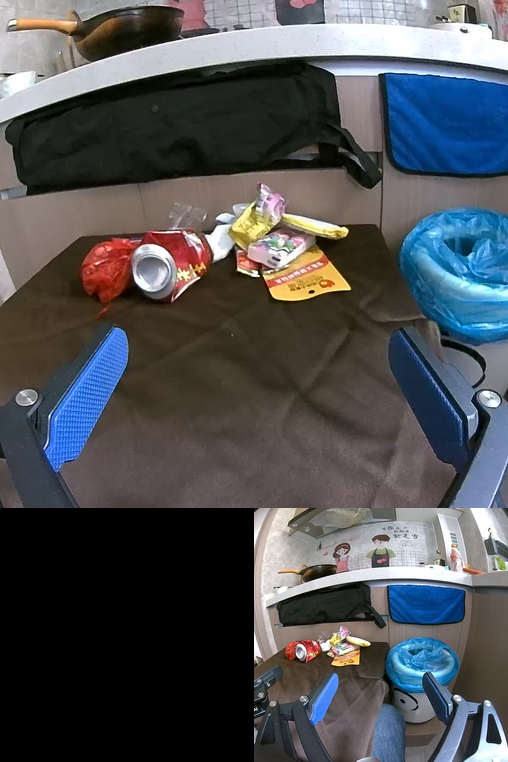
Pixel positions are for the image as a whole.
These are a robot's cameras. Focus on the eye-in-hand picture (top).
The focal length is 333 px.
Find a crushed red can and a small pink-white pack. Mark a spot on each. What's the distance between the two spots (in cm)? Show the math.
Crushed red can: pixel (169, 264), depth ~ 37.5 cm
Small pink-white pack: pixel (280, 245), depth ~ 45.0 cm
Difference in the image plane ~ 13.4 cm
Depth difference = 45.0 - 37.5 = 7.5 cm
Straight-line distance = sqrt(difference in the image plane**2 + depth difference**2) = sqrt(13.4**2 + 7.5**2) = 15.4 cm
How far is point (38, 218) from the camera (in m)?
0.652
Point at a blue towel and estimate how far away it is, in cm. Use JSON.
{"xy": [466, 129], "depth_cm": 46.2}
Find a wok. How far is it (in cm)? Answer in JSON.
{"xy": [127, 30], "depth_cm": 64.7}
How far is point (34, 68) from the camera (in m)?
0.786
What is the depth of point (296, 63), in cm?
47.9
